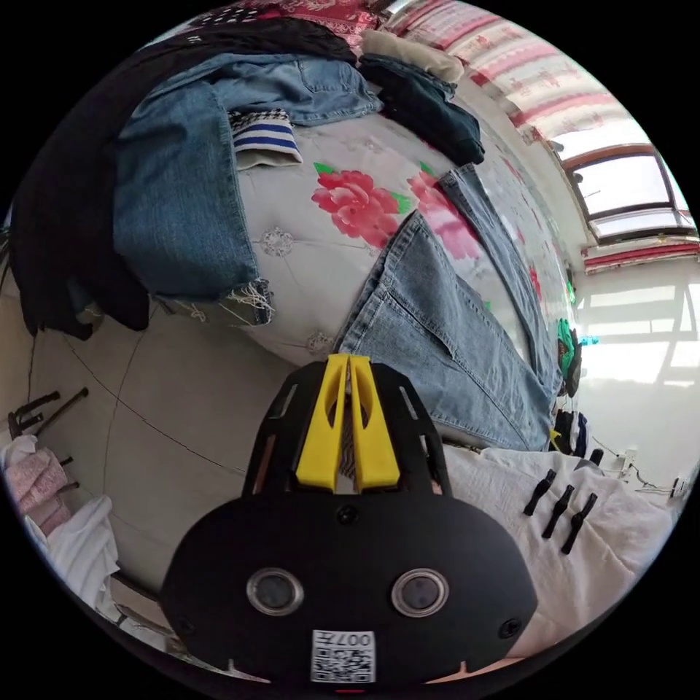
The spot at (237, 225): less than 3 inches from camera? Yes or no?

No

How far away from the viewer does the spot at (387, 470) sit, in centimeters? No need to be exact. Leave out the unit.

6

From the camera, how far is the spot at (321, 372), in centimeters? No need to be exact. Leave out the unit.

10

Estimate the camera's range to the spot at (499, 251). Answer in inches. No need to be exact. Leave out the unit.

15

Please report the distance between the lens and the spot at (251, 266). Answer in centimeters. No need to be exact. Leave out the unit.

16

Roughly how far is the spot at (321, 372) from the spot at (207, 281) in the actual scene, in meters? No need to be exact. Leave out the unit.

0.15

